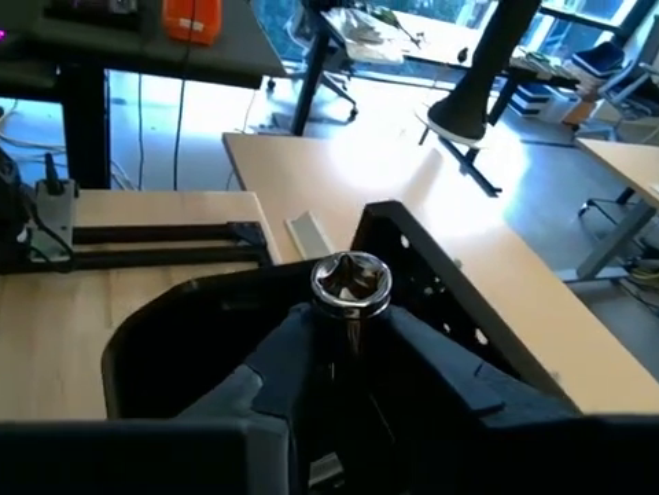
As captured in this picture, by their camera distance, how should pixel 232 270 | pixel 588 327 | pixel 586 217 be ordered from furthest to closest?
pixel 586 217
pixel 588 327
pixel 232 270

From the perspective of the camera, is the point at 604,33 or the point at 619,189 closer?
the point at 619,189

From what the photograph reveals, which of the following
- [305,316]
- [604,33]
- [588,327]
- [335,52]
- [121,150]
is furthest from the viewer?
[604,33]

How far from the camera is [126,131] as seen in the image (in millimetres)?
2223

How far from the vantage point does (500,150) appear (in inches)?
138.36

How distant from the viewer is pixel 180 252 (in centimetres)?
69.8

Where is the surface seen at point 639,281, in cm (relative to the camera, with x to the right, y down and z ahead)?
(177.5, 19.4, 262.4)

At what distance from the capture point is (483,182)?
2.955 meters

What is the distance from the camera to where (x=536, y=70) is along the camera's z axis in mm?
2515

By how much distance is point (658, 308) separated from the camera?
2.510m

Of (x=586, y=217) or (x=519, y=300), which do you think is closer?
(x=519, y=300)

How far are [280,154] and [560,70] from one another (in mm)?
2269

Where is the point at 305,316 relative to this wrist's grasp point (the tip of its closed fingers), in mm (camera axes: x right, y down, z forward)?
(-11, -4, -12)

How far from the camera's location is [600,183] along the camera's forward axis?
3.584 meters

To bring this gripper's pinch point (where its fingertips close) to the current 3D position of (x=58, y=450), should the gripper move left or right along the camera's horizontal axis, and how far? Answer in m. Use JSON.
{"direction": "left", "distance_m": 0.027}

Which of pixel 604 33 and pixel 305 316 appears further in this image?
pixel 604 33

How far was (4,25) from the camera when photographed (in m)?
0.762

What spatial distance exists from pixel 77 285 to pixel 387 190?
31.99 inches

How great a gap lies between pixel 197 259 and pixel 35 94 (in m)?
0.438

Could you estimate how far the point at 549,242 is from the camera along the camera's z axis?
2.657m

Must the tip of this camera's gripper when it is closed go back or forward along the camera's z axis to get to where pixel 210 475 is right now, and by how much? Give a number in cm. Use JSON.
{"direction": "back", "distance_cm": 7.4}

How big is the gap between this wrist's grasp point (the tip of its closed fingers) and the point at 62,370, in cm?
53.5

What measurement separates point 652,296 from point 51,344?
9.816 feet

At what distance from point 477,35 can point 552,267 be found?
1.395 metres

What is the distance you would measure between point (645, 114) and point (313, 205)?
3.748 m

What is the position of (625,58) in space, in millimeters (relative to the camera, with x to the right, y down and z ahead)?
(2654, -1699, 4110)

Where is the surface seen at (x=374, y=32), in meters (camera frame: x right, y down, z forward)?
(0.201, -0.988, 2.056)
